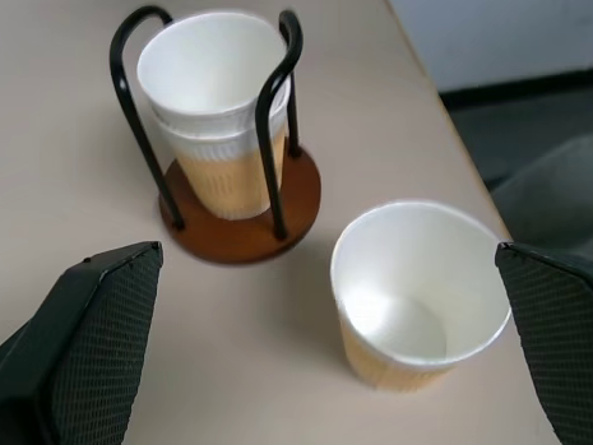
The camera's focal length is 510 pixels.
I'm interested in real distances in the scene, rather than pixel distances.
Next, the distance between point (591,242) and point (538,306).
0.464 metres
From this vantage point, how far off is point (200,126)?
0.227 metres
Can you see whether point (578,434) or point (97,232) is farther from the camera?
Point (97,232)
